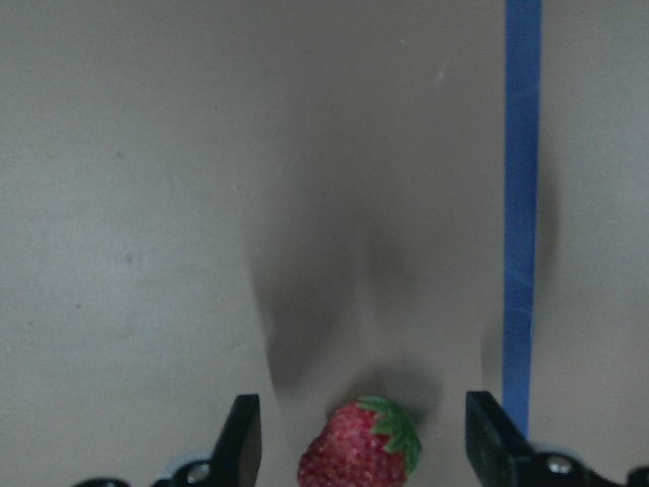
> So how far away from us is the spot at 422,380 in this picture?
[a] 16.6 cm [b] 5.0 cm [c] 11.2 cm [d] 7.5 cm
[a] 16.6 cm
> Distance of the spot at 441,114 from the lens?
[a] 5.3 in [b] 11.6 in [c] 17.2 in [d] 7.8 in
[a] 5.3 in
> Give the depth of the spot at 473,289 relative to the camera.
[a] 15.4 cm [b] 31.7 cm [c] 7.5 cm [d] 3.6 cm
[a] 15.4 cm
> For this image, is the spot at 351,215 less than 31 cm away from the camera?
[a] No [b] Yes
[b] Yes
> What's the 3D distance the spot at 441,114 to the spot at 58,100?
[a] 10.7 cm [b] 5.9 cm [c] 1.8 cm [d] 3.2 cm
[a] 10.7 cm
